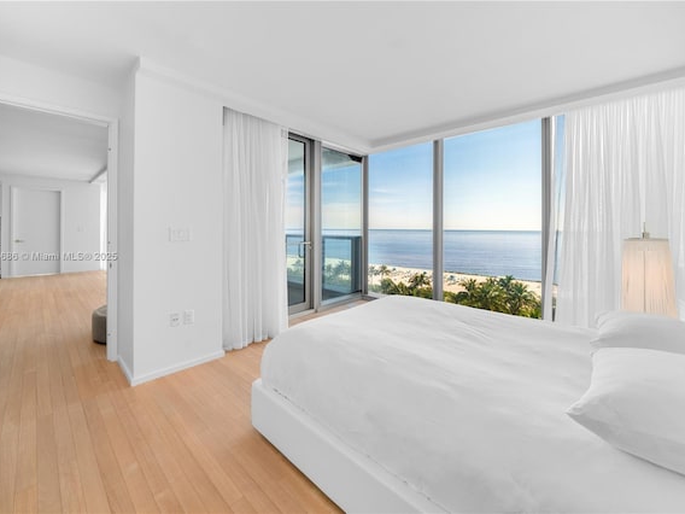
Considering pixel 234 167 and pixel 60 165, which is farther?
pixel 60 165

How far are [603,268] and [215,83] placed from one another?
4.00 metres

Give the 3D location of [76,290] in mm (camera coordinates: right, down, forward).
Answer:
(-5151, 644, 6127)

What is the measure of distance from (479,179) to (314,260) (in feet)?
8.35

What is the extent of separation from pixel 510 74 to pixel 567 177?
4.23 ft

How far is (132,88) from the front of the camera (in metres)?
2.53

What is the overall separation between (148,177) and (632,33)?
11.8ft

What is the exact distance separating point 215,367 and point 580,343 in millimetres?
2741

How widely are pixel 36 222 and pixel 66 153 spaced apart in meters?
3.68

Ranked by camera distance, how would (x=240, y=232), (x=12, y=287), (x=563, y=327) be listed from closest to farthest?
(x=563, y=327), (x=240, y=232), (x=12, y=287)

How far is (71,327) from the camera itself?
395cm

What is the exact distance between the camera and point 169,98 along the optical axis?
8.59ft

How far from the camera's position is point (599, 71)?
250 cm

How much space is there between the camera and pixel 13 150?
5.35 m

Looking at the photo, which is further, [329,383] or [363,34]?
[363,34]

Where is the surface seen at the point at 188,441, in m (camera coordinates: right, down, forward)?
(-0.90, 1.08, 1.84)

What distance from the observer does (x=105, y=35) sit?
215 cm

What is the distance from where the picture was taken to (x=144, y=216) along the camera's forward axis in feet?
8.21

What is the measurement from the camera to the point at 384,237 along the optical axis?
5.21m

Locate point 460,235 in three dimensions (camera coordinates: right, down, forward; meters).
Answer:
(1.66, -0.30, 4.35)

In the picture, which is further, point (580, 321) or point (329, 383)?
point (580, 321)

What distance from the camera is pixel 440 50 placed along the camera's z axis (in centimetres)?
224

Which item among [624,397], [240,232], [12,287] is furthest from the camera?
[12,287]
